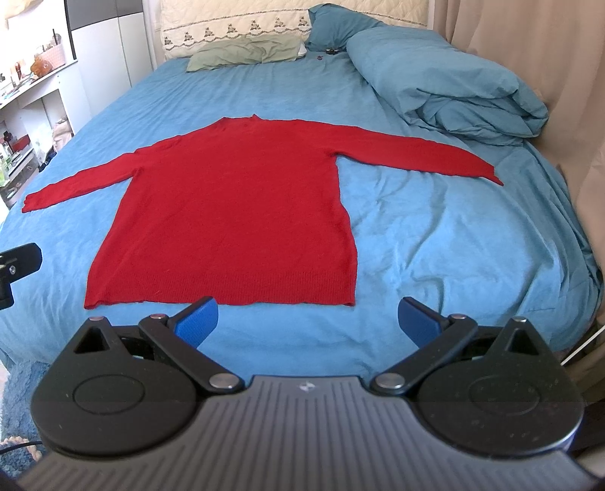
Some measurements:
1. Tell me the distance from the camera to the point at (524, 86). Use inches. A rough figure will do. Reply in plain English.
Approximately 20in.
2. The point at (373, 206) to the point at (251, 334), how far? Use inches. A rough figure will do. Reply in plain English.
The distance is about 12in.
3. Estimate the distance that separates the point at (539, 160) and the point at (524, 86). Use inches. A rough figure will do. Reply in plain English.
roughly 9in
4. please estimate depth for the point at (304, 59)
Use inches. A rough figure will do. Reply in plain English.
It's 53in away.
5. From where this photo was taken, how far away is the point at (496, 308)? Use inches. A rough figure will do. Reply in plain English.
The camera is 13in from the point at (496, 308).
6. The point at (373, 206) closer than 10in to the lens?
No.
